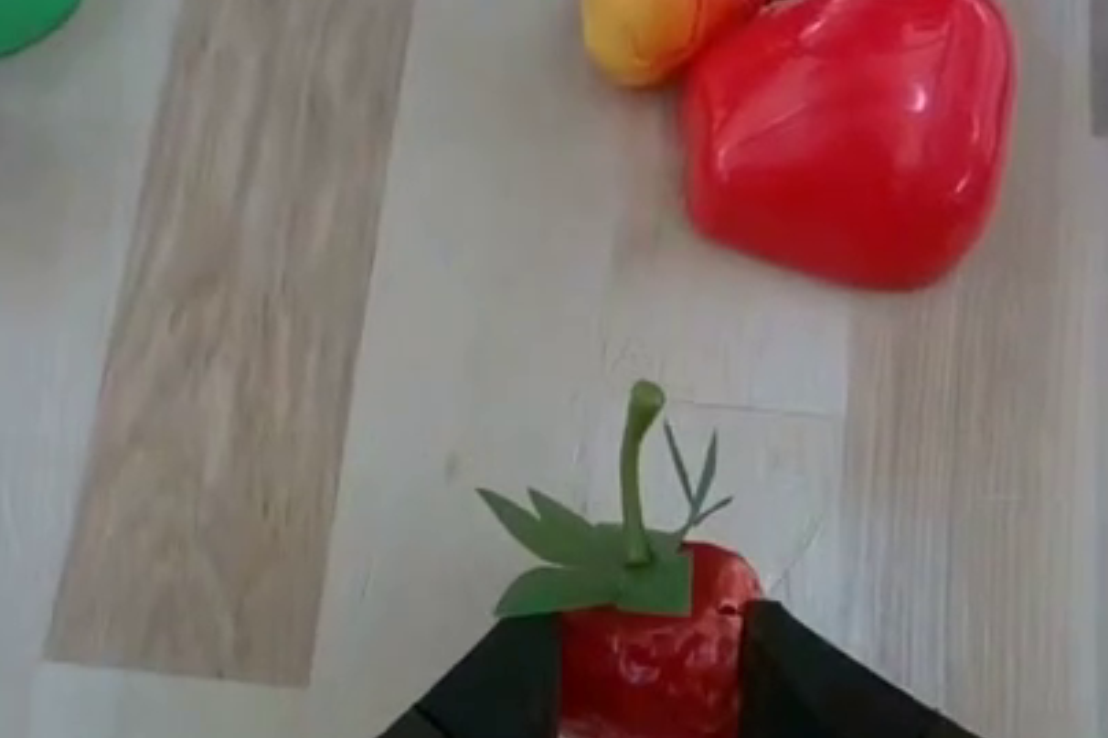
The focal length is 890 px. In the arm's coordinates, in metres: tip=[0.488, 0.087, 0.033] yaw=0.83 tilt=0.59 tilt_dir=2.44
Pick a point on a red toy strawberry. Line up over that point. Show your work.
Red toy strawberry: at (643, 684)
Going straight down, the gripper lands at: (649, 633)
Offset right in the image ~ -0.002 m
Offset up in the image ~ -0.007 m
Image right, in the arm's axes = (cos(yaw), sin(yaw)) = (cos(0.83), sin(0.83)) = (0.675, 0.738)
Image up, in the arm's axes = (-sin(yaw), cos(yaw)) = (-0.738, 0.675)
Move = offset right * image right + offset up * image up = -0.002 * (0.675, 0.738) + (-0.007) * (-0.738, 0.675) = (0.004, -0.006) m
Target = tip + move = (0.488, 0.087) + (0.004, -0.006) = (0.492, 0.081) m
Distance to move = sqrt(0.004**2 + (-0.006)**2) = 0.007 m
Lined up before moving (within 0.02 m)? 0.007 < 0.02, so yes
